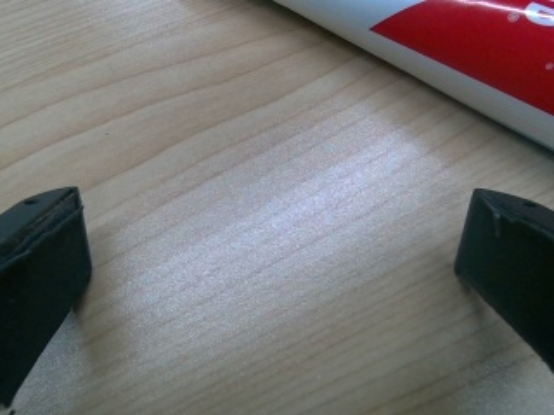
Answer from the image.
In this image, is the tube at (506,59) over 190 mm away from the camera? Answer yes or no. Answer: No.
The surface at (225,201) is how far from the camera? Answer: Approximately 105 mm.
What's the distance to the surface at (189,23) from the camera position? Answer: Approximately 128 mm.
what is distance of the surface at (175,30) to the camera Answer: Approximately 127 mm.
is the surface at (366,355) closer than 140 mm to the camera
Answer yes or no. Answer: Yes.
Is the surface at (45,234) out past 40 mm from the camera? Answer yes or no. Answer: Yes.
Say the depth of the surface at (64,282). Answer: Approximately 73 mm.
